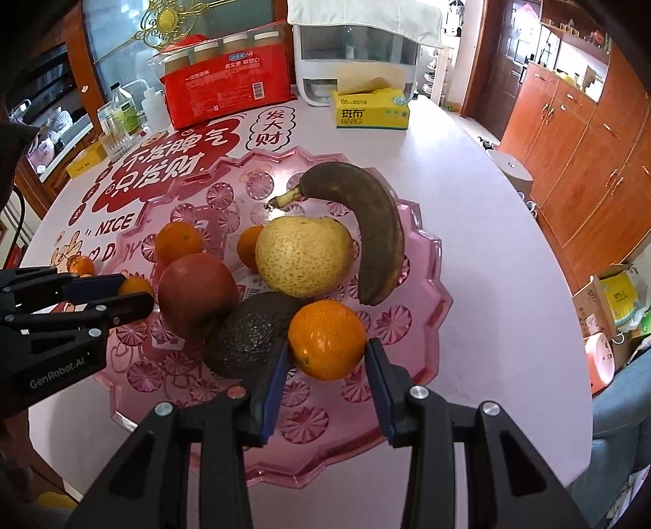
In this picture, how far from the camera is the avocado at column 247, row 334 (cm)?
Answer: 14.4 centimetres.
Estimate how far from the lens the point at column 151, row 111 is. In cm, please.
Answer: 41.7 centimetres.
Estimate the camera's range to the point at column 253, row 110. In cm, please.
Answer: 45.1 centimetres.
